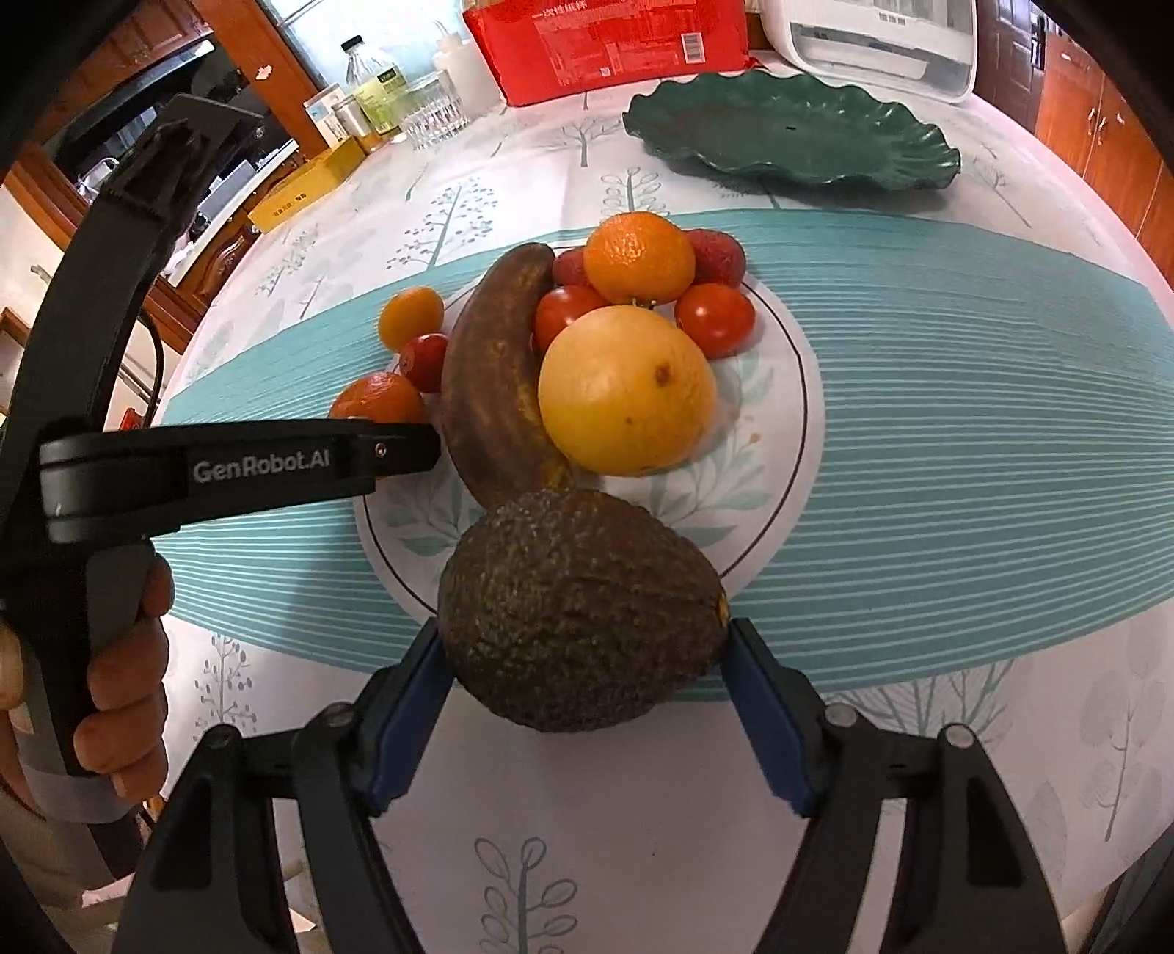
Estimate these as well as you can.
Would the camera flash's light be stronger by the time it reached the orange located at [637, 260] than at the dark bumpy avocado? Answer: no
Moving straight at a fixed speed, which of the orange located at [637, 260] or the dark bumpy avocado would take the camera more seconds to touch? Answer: the orange
